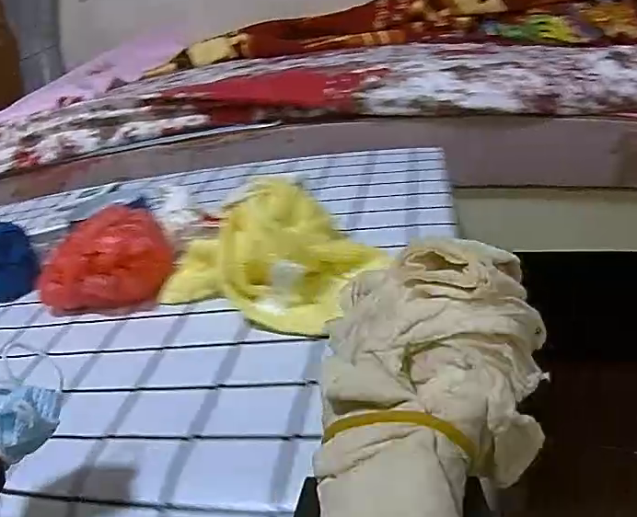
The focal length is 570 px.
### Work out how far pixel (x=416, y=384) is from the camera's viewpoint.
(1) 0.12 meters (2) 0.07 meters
1

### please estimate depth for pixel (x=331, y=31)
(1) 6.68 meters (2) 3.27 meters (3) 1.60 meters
3

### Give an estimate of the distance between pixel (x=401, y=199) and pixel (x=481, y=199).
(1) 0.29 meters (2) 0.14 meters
1

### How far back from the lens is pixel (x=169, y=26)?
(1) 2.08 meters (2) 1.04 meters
1

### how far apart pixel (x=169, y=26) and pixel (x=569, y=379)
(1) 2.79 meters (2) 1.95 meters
2

